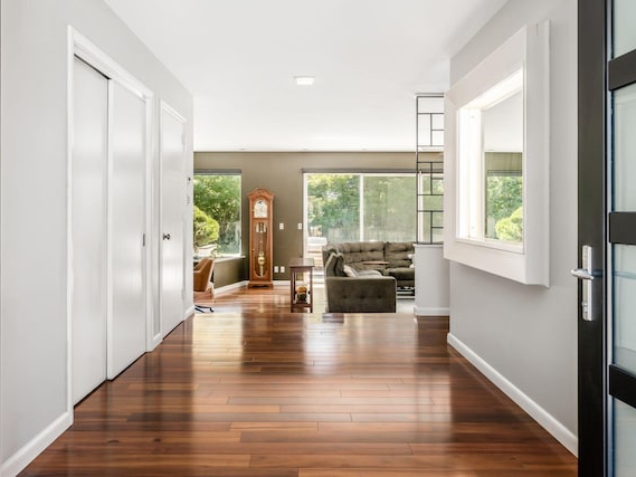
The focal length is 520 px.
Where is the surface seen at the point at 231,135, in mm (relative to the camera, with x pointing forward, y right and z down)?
(8245, -1358, -1621)

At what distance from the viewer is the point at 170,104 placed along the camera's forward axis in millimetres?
4616

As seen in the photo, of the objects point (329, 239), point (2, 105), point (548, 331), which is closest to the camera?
point (2, 105)

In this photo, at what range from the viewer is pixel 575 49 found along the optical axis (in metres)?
2.36

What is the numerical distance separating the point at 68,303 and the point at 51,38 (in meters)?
1.28

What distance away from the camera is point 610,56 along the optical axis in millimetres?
1429

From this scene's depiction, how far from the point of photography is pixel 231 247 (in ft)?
34.1

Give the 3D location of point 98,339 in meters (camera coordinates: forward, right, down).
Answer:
(3.20, -1.35, 0.62)

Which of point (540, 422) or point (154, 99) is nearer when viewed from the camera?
point (540, 422)

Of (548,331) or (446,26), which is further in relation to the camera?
(446,26)

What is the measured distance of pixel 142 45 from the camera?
151 inches

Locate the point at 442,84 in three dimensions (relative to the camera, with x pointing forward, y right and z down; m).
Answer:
(5.15, 1.21, -1.50)

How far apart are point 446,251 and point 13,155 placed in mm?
3092

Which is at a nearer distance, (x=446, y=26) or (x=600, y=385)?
(x=600, y=385)

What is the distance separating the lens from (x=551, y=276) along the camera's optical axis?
2609 mm

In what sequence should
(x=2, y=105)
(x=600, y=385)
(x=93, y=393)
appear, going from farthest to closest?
1. (x=93, y=393)
2. (x=2, y=105)
3. (x=600, y=385)

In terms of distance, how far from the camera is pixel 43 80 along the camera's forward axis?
2349 mm

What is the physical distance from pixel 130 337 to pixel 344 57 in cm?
272

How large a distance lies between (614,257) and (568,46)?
1.39 meters

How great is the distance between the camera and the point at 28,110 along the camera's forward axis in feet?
7.31

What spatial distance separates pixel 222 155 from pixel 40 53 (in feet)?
26.3

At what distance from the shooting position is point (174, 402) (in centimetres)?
294

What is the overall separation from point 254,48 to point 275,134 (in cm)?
424
